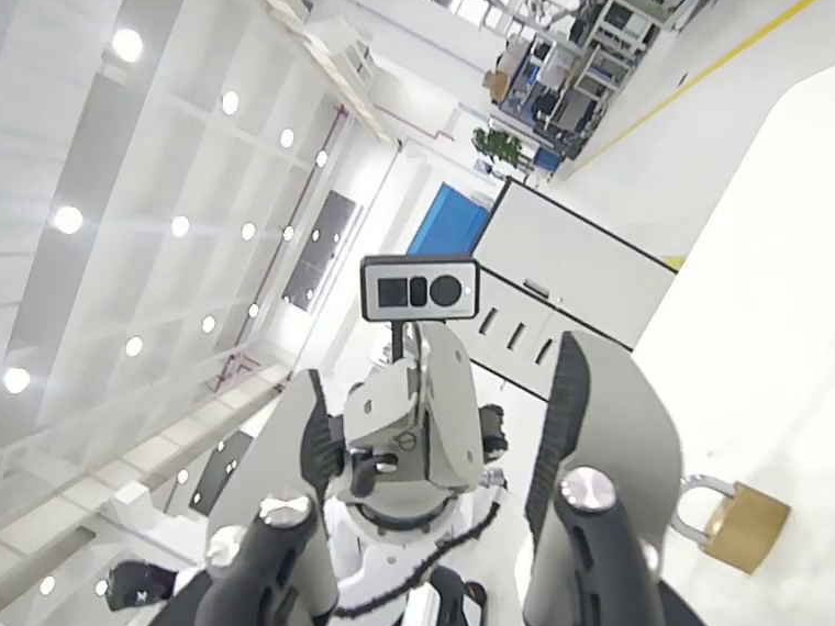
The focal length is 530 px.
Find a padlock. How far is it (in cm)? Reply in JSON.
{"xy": [744, 526], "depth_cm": 29.5}
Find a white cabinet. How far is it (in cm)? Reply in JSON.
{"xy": [564, 284], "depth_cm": 224.4}
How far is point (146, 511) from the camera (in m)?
5.937
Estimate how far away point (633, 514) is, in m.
0.094
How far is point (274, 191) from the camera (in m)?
6.931
